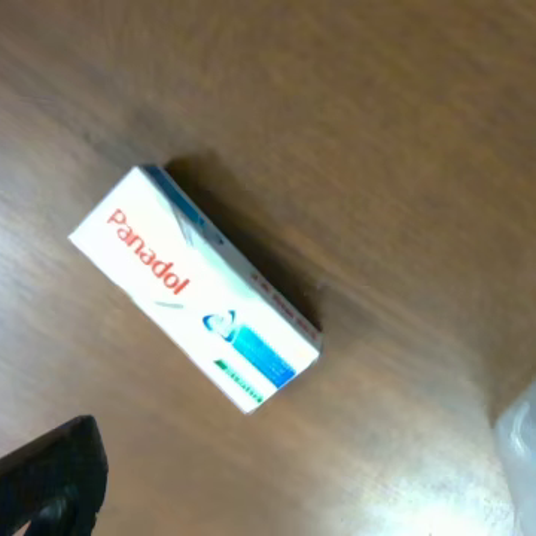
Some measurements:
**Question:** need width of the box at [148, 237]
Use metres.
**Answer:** About 0.051 m, judging by the image.

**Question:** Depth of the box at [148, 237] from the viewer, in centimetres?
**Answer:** Depth: 22.0 cm.

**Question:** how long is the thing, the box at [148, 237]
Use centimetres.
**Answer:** I make the box at [148, 237] about 12.0 cm.

